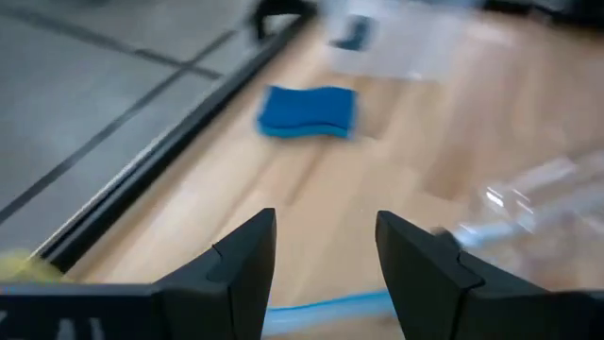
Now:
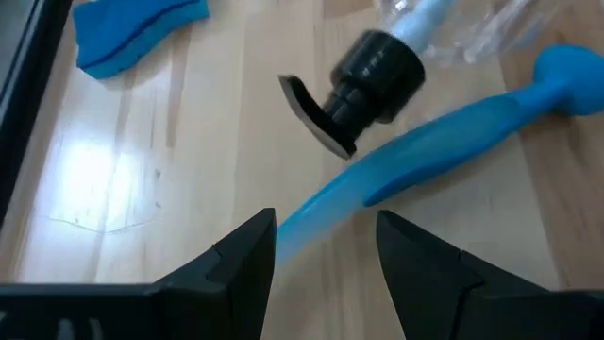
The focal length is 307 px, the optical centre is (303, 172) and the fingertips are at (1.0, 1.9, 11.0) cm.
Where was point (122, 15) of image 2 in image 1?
[297, 108]
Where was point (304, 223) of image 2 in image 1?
[343, 307]
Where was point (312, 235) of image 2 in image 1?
[347, 316]
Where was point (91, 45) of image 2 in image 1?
[270, 114]
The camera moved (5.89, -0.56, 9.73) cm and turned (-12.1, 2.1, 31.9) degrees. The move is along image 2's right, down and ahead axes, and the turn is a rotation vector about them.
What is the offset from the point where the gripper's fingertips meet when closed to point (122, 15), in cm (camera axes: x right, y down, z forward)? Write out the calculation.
In image 1: (297, 108)
Lens distortion: small
Corrected for the turn = (297, 108) rotated by (12.1, -2.1, -31.9) degrees = (232, 57)
Disparity in x = 232 - 122 = 110 px
Pixels from centre = 232 - 303 = -71 px
Depth = (focal length * move right - pixels from centre * move ahead) / disparity = (307 * 5.89 - (-71) * 9.73) / 110 = (1808.23 - (-690.83)) / 110 = 2499.06 / 110 = 22.7 cm
Right of the camera ~ -13.6 cm
Down from the camera ~ -11.8 cm
From the fingertips = (right, down, depth) - fingertips = (-13.6, -11.8, 22.7) - (1.0, 1.9, 11.0) = (-14.6, -13.7, 11.7) cm
Between the fingers? no
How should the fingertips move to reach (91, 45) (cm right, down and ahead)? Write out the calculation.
In image 1: (270, 114)
Lens distortion: small
Corrected for the turn = (270, 114) rotated by (12.1, -2.1, -31.9) degrees = (211, 78)
Disparity in x = 211 - 91 = 120 px
Pixels from centre = 211 - 303 = -92 px
Depth = (focal length * move right - pixels from centre * move ahead) / disparity = (307 * 5.89 - (-92) * 9.73) / 120 = (1808.23 - (-895.16)) / 120 = 2703.39 / 120 = 22.5 cm
Right of the camera ~ -15.8 cm
Down from the camera ~ -9.4 cm
From the fingertips = (right, down, depth) - fingertips = (-15.8, -9.4, 22.5) - (1.0, 1.9, 11.0) = (-16.8, -11.3, 11.5) cm
Between the fingers? no
